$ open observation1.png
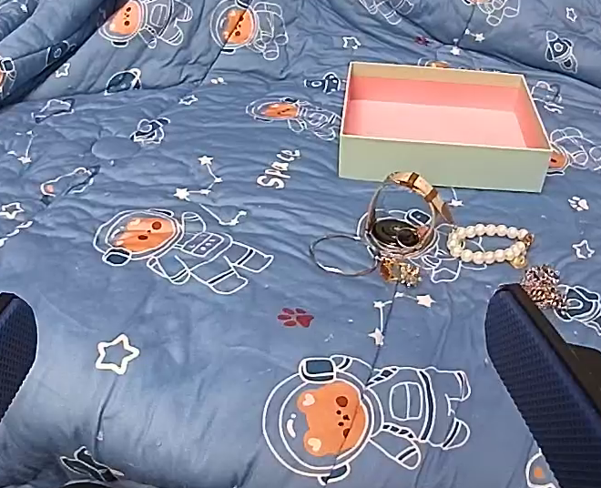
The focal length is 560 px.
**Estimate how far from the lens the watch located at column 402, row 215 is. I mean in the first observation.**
Around 47.5 centimetres

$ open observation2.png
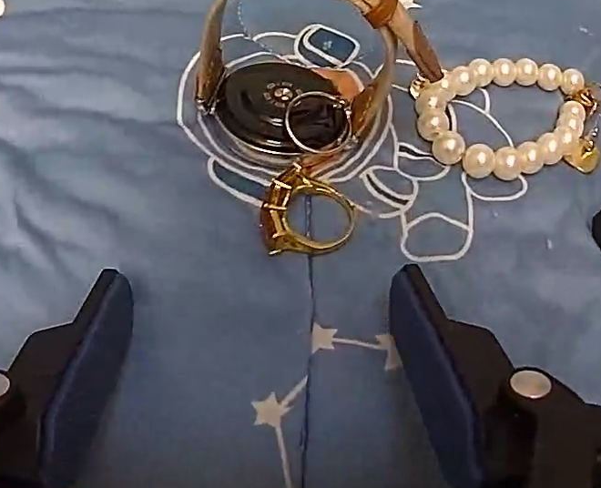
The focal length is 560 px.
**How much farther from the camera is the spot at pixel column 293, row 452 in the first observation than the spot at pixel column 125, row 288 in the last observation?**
16.2 centimetres

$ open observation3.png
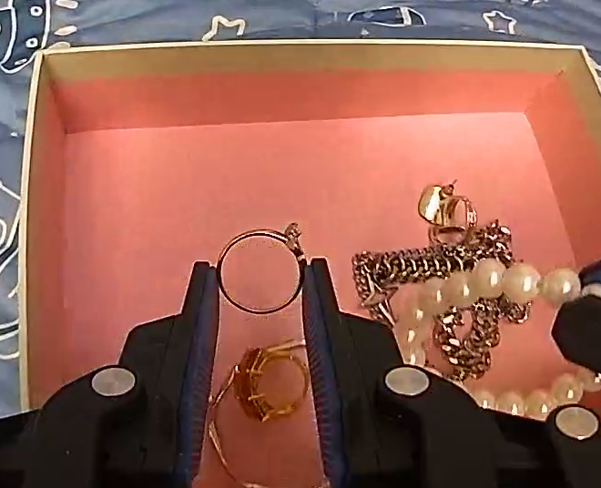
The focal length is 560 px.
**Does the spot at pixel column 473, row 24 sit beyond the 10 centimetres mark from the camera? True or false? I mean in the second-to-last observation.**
True

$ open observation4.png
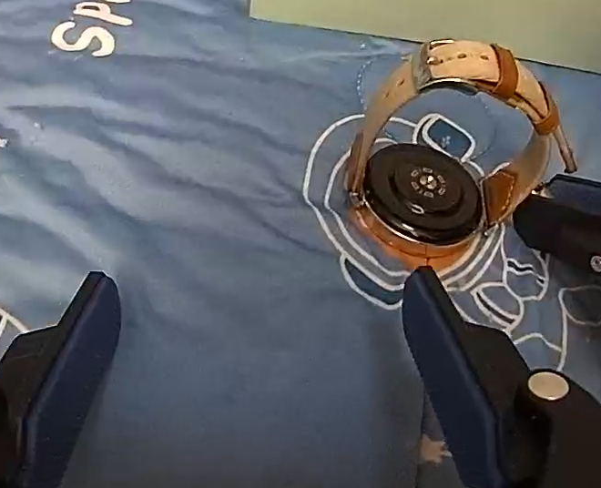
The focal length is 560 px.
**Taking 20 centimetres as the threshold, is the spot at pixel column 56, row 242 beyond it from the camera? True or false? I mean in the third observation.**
False

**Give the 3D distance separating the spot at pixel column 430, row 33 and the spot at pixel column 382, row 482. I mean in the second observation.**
Around 15.7 centimetres

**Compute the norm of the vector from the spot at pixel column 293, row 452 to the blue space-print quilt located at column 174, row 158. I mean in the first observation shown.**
Around 32.4 centimetres

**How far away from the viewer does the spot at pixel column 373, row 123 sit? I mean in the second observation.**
Around 16.6 centimetres

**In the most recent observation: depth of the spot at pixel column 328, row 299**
Around 14.5 centimetres

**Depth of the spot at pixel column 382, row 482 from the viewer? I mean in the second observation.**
Around 10.9 centimetres

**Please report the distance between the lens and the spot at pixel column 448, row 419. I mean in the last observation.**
Around 9.5 centimetres

